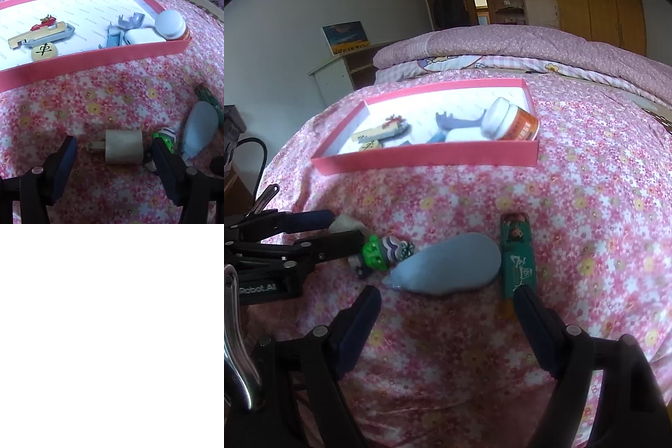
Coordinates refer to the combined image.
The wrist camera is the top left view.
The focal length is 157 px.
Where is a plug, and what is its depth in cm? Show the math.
Position in the image: (124, 146)
Endpoints: (115, 164), (116, 129)
Span in pixels = √((116 - 115)² + (164 - 129)²) = 35 px
Physical span ≈ 2.7 cm
Depth = focal length × physical span / span in pixels = 157 × 2.7 / 35 = 12.1 cm
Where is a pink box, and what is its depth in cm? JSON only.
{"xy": [78, 67], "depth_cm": 16.1}
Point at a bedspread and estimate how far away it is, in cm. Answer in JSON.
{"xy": [94, 103], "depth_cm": 15.2}
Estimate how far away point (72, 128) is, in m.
0.135
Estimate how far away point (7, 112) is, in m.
0.130
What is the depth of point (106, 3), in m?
0.259
